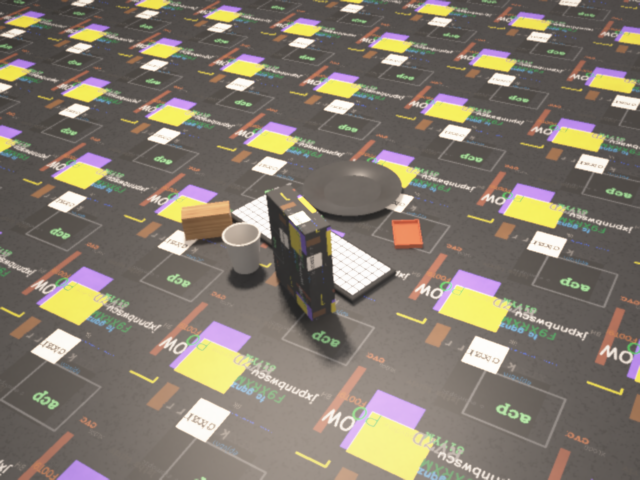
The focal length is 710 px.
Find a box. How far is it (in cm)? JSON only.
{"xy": [302, 251], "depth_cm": 131.2}
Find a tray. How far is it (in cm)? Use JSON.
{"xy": [406, 234], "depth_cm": 160.4}
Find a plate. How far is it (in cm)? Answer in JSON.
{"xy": [352, 187], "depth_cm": 176.7}
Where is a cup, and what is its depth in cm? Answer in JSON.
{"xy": [245, 253], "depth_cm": 148.7}
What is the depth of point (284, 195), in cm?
137.3
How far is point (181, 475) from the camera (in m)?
1.141
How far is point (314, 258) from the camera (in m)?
1.314
